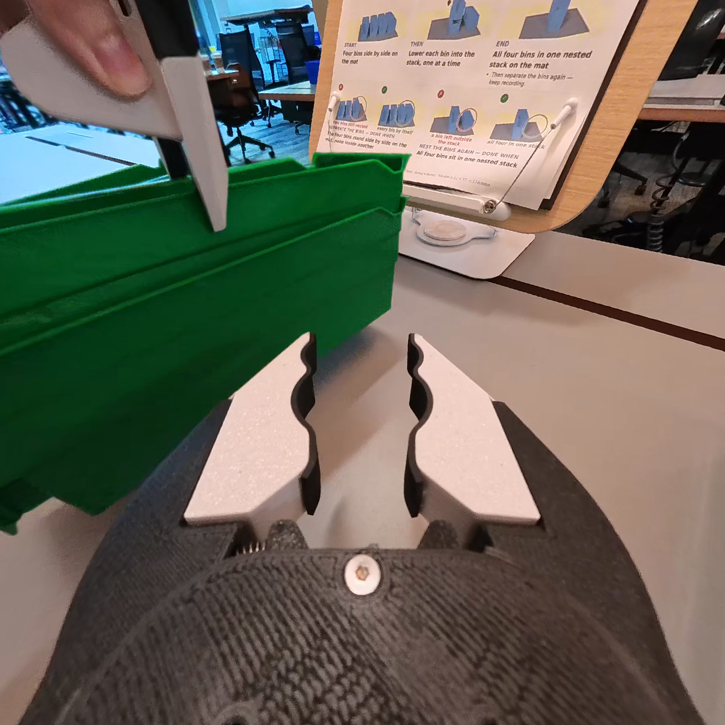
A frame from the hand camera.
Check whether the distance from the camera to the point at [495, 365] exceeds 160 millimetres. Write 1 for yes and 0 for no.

1

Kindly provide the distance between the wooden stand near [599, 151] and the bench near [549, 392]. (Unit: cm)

20.2 centimetres.

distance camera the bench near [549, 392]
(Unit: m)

0.266 metres.

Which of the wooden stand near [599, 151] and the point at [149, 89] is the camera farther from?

The wooden stand near [599, 151].

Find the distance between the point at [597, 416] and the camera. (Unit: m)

0.247 metres.

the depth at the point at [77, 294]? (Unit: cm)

12.5 centimetres.

